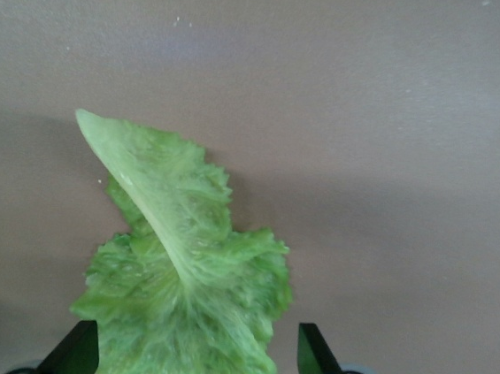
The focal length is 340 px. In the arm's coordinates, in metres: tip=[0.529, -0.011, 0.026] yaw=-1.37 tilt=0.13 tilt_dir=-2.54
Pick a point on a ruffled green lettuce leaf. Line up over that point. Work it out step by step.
Ruffled green lettuce leaf: pixel (181, 293)
Spot straight below the gripper: (201, 313)
Error right in the picture ≈ -0.009 m
Error up in the picture ≈ 0.013 m
Picture right, in the arm's axes = (cos(yaw), sin(yaw)) = (cos(-1.37), sin(-1.37)) = (0.199, -0.980)
Picture up, in the arm's axes = (-sin(yaw), cos(yaw)) = (0.980, 0.199)
Move = error right * picture right + error up * picture up = -0.009 * (0.199, -0.980) + 0.013 * (0.980, 0.199) = (0.011, 0.011) m
Goal = tip + move = (0.529, -0.011) + (0.011, 0.011) = (0.540, 0.000) m
Length of the move = sqrt(0.011^2 + 0.011^2) = 0.016 m
Lined up before moving (within 0.02 m)? 0.016 < 0.02, so yes
